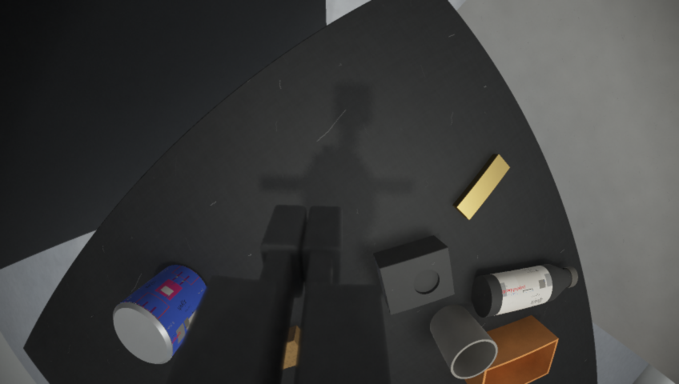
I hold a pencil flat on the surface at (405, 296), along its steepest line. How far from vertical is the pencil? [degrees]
~90 deg
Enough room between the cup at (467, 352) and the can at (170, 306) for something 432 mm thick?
Nope
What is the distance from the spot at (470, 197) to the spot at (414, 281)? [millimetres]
~110 mm
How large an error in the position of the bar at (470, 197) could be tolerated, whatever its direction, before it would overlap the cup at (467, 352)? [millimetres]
~114 mm
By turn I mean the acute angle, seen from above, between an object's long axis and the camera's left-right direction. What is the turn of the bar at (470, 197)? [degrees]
~49 deg
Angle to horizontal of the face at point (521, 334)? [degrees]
~90 deg
